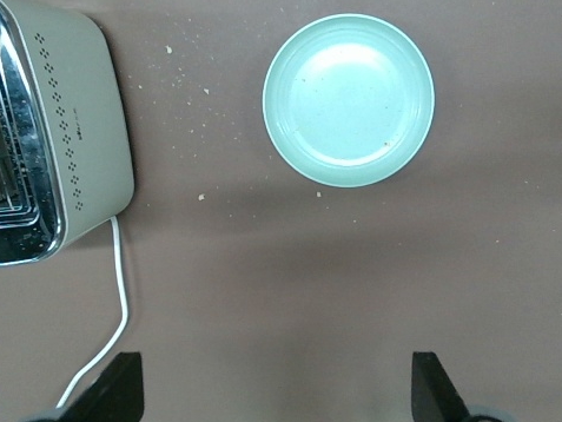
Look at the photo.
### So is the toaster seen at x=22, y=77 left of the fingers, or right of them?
It's left for the toaster seen at x=22, y=77.

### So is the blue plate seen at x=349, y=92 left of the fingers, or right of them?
It's right for the blue plate seen at x=349, y=92.

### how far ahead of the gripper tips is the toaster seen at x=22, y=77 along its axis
Looks like 9.1in.

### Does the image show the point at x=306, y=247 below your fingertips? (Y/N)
N.

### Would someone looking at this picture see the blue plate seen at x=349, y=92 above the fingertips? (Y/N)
Y.

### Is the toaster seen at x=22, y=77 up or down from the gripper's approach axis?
For pointing at the toaster seen at x=22, y=77, the required vertical shift in the gripper frame is up.

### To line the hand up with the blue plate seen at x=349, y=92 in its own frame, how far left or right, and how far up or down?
It's 2.3in to the right and 5.6in up in the gripper's frame.

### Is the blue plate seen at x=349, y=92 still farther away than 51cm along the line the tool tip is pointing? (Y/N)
N

